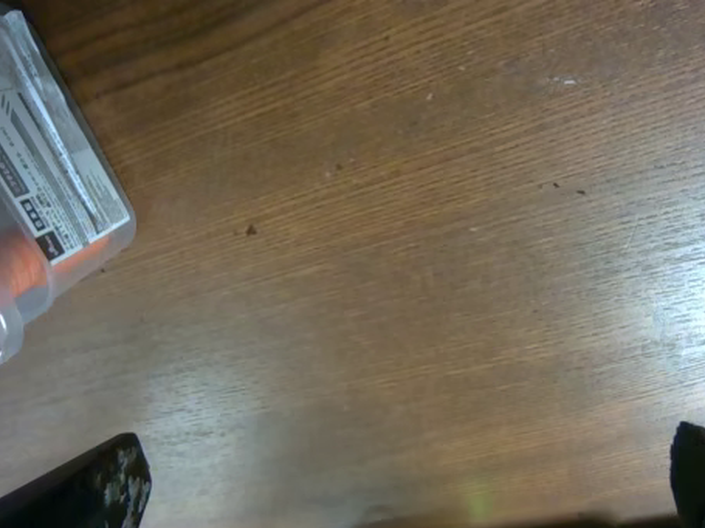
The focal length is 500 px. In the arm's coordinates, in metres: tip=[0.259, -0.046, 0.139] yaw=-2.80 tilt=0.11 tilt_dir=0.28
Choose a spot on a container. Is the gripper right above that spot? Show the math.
Container: pixel (16, 216)
Spot straight below the gripper: (427, 222)
Offset right in the image ≈ -0.145 m
Offset up in the image ≈ 0.016 m
Image right, in the arm's axes = (cos(yaw), sin(yaw)) = (cos(-2.80), sin(-2.80)) = (-0.942, -0.335)
Image up, in the arm's axes = (-sin(yaw), cos(yaw)) = (0.335, -0.942)
Move = offset right * image right + offset up * image up = -0.145 * (-0.942, -0.335) + 0.016 * (0.335, -0.942) = (0.142, 0.034) m
Goal = tip + move = (0.259, -0.046) + (0.142, 0.034) = (0.401, -0.012) m
Length of the move = sqrt(0.142^2 + 0.034^2) = 0.146 m
Lined up (within 0.02 m)? 0.146 >= 0.02, so no
